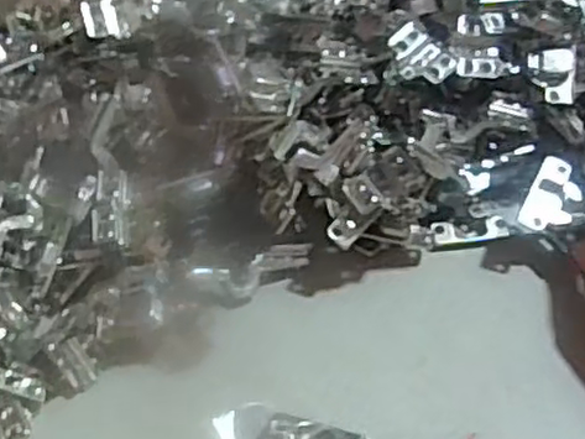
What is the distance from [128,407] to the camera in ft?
1.692

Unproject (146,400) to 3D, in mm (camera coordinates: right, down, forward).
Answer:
(-92, 113, 520)

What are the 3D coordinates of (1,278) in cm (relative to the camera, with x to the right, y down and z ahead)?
(-20.5, 4.2, 58.7)

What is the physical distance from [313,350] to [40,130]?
0.269 metres

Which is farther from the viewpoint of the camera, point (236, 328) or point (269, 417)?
point (236, 328)

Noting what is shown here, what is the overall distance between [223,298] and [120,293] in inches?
2.72

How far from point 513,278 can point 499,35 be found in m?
0.176

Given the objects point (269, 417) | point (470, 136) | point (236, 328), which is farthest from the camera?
point (470, 136)

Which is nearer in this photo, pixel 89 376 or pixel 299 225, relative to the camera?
pixel 89 376

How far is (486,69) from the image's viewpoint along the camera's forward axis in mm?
589

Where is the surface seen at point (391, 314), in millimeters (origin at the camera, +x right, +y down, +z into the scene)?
(68, 65, 566)

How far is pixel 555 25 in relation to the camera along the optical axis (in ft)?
2.014

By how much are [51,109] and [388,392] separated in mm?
325

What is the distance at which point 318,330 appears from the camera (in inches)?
21.86

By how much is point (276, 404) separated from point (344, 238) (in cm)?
12.2

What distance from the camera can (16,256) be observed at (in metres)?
0.597

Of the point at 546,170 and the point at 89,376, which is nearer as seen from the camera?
the point at 89,376

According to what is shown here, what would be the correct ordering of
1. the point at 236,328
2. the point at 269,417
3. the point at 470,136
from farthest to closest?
the point at 470,136 > the point at 236,328 > the point at 269,417

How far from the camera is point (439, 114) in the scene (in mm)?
615

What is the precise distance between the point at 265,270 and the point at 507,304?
0.171 m

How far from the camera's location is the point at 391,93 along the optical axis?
62.7 centimetres

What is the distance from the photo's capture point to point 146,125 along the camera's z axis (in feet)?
1.909

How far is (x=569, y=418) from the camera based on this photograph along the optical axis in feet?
1.644
